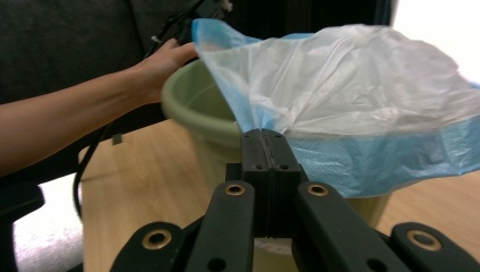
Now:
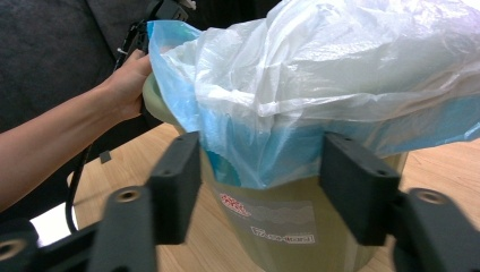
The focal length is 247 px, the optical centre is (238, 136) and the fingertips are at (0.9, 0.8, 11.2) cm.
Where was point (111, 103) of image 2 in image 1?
[142, 85]
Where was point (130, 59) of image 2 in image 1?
[164, 47]
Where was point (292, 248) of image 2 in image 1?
[272, 256]
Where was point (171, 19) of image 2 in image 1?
[211, 18]
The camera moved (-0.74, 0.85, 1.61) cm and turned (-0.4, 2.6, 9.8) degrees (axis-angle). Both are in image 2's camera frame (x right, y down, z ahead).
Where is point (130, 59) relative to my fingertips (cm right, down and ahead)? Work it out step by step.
Same point in image 1: (164, 47)
Lens distortion: small
Corrected for the turn = (164, 47) rotated by (0.4, -2.6, -9.8) degrees = (137, 59)
Shift in x = 137 - 130 = 7 px, too small to triangulate
Depth ≈ 31.2 cm
Right of the camera ≈ -13.8 cm
Down from the camera ≈ -9.8 cm
Offset = (right, down, depth) - fingertips = (-13.8, -9.8, 31.2) - (0.9, 0.8, 11.2) = (-14.7, -10.6, 20.0) cm
Between the fingers? no
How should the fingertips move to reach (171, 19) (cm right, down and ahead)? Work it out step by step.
Same point in image 1: (211, 18)
Lens distortion: small
Corrected for the turn = (211, 18) rotated by (0.4, -2.6, -9.8) degrees = (179, 22)
Shift in x = 179 - 171 = 8 px, too small to triangulate
Depth ≈ 29.9 cm
Right of the camera ≈ -8.2 cm
Down from the camera ≈ -14.3 cm
Offset = (right, down, depth) - fingertips = (-8.2, -14.3, 29.9) - (0.9, 0.8, 11.2) = (-9.1, -15.1, 18.7) cm
Between the fingers? no
